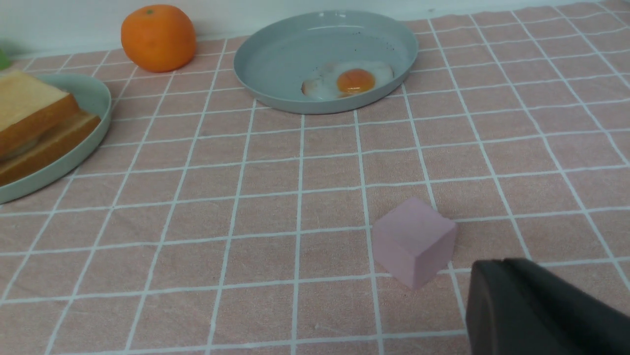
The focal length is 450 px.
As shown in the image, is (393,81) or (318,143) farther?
(393,81)

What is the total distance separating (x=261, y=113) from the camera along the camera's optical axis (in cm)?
42.1

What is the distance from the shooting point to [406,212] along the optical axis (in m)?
0.266

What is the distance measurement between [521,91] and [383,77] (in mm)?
125

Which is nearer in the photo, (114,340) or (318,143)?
(114,340)

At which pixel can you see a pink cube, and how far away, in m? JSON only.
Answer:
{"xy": [413, 241], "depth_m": 0.250}

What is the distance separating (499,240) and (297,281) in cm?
13.2

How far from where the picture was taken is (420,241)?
0.250m

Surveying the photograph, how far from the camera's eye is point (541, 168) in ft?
1.084

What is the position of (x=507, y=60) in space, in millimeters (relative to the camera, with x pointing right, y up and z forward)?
(181, 123, 443)

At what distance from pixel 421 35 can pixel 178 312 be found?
387 millimetres

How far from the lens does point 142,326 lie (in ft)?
0.881

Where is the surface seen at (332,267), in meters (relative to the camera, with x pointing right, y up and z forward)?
(0.005, -0.053, 0.285)

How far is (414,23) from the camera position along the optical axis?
20.54 inches

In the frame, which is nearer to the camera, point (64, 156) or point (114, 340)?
point (114, 340)

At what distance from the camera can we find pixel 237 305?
0.273 meters

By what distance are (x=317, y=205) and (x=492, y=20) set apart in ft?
1.089

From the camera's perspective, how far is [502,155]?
344 millimetres
